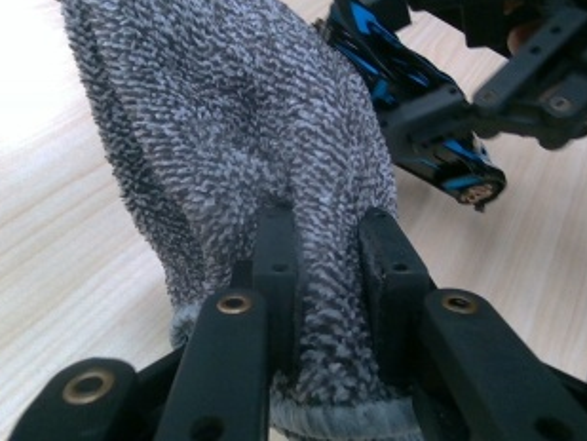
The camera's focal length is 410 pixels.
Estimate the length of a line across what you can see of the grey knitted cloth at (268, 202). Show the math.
Actual size ≈ 7.9 cm
Endpoints: (150, 243), (389, 161)
Size in the image = sqrt((389 - 150)^2 + (243 - 161)^2) = 253 px
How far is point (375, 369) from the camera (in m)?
0.082
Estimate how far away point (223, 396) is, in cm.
5.2
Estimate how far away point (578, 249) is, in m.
0.291
